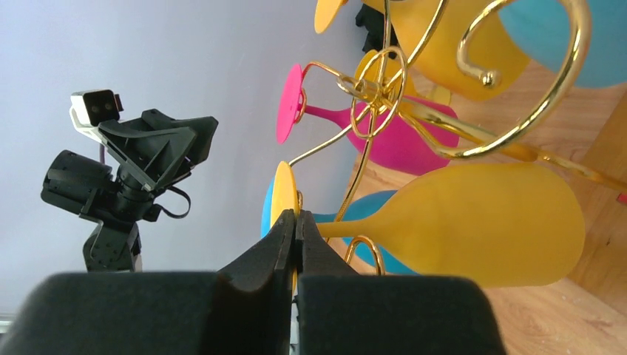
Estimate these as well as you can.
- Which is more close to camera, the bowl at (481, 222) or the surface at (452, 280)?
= surface at (452, 280)
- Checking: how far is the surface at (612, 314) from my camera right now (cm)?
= 31.3
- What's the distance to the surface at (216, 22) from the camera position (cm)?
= 72.3
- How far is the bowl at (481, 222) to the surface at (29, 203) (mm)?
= 876
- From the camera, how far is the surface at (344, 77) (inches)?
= 7.7
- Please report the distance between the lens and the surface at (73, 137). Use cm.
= 68.2
